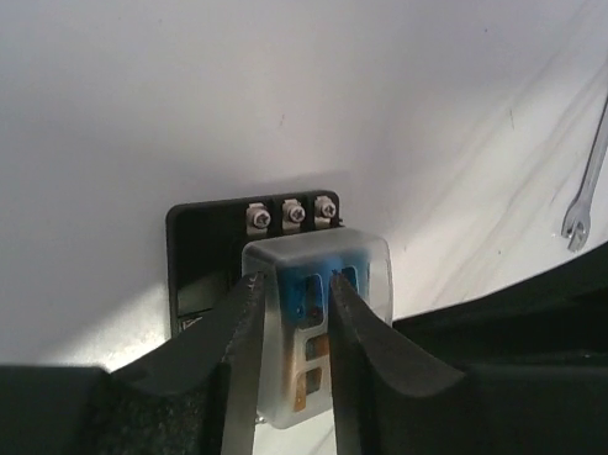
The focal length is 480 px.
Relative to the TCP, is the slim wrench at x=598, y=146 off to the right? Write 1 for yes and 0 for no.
1
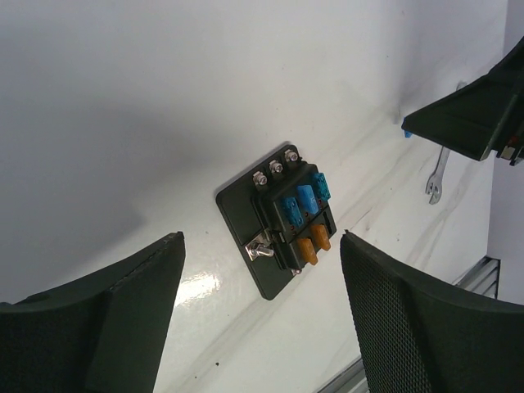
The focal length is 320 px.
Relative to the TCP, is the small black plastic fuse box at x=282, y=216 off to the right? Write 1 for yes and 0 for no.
1
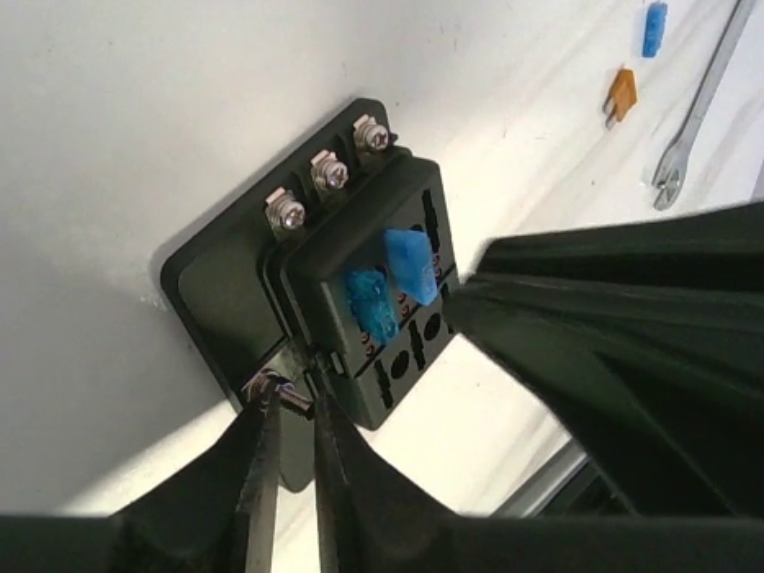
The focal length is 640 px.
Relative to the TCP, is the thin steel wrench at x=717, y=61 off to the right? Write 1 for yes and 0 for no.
1
